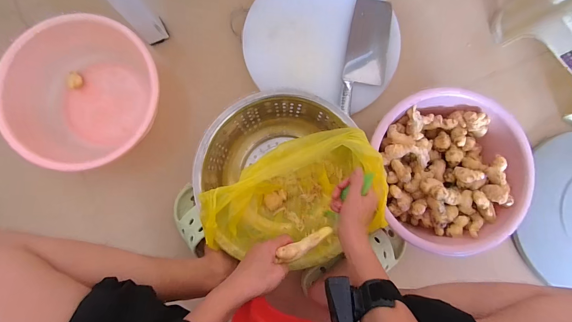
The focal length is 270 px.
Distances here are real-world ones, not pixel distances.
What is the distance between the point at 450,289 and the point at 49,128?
828 mm

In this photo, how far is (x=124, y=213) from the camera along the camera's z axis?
2.166 feet

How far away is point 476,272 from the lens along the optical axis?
0.654 m

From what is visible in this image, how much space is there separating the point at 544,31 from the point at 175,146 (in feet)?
2.879

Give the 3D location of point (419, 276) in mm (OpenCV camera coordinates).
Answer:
(305, 265, 617)

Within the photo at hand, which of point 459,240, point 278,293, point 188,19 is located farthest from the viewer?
point 188,19

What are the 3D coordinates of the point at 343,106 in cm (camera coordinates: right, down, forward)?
(12.9, -12.3, 60.8)

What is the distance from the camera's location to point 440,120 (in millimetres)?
562

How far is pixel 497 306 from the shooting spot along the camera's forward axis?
0.345 metres

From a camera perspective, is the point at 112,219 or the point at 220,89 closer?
the point at 112,219

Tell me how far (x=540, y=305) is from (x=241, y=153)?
537 mm

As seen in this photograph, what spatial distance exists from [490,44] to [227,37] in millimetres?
660

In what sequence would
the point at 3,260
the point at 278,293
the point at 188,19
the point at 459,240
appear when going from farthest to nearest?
the point at 188,19 > the point at 278,293 > the point at 459,240 > the point at 3,260

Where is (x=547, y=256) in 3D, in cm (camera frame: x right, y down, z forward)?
(60.7, 22.3, 62.3)

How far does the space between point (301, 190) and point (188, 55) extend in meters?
0.453

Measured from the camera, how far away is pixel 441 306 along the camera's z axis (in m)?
0.362

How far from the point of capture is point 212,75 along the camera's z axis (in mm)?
746

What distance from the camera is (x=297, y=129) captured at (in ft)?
2.101

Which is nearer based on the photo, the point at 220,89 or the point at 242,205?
the point at 242,205

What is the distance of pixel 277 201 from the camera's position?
61.2 centimetres

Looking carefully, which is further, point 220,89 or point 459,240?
point 220,89

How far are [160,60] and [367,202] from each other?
0.596m

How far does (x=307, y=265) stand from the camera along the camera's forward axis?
20.55 inches
